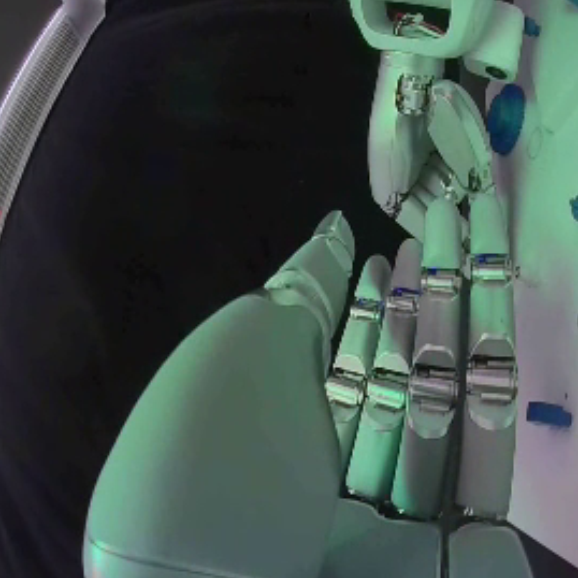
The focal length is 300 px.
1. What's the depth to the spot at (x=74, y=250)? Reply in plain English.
The distance from the camera to the spot at (x=74, y=250) is 29.7 inches.
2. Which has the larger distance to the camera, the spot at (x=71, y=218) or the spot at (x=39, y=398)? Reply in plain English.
As for the spot at (x=71, y=218) and the spot at (x=39, y=398), the farther away is the spot at (x=71, y=218).
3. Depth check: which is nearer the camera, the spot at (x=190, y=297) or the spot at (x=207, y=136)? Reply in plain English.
Between the spot at (x=190, y=297) and the spot at (x=207, y=136), the one that comes first in depth is the spot at (x=190, y=297).
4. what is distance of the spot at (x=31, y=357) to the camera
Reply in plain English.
The spot at (x=31, y=357) sits 27.5 inches from the camera.
